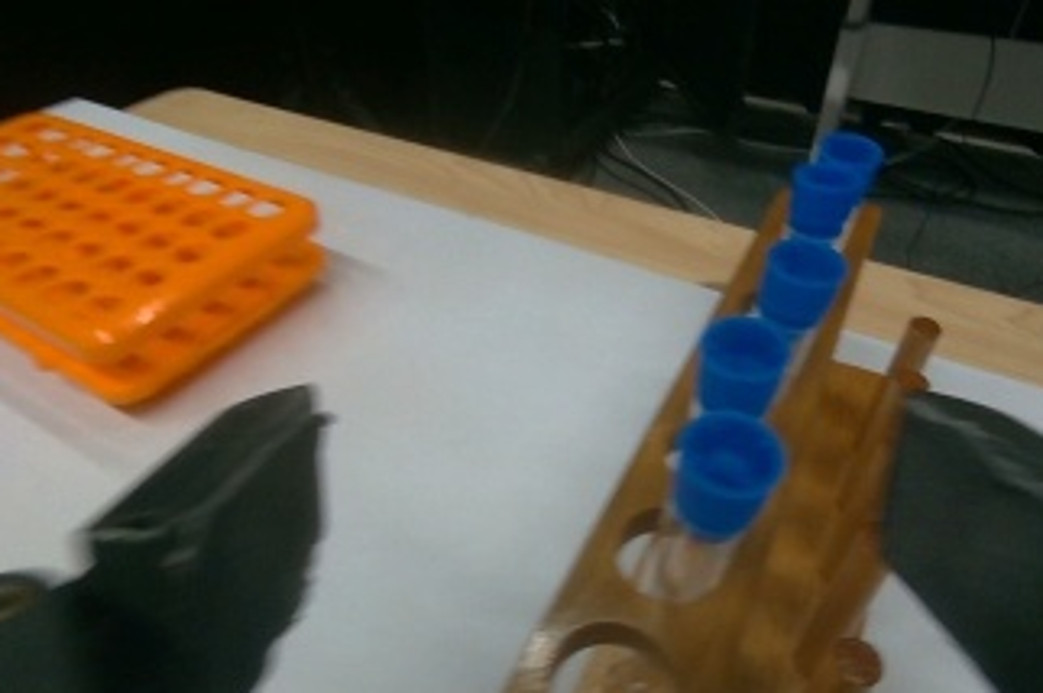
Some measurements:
- Pick the blue cap located at (730, 474) as your reference: is the orange rack located at (114, 250) to the left or to the right in the frame?
a: right
b: left
- b: left
- Picture-wise, is the blue cap located at (730, 474) up or down from the orange rack located at (114, 250)?
a: up
b: down
- b: down
- Is the blue cap located at (730, 474) too wide to go between the gripper's fingers at their full opening of 0.03 m?
a: No
b: Yes
- a: No
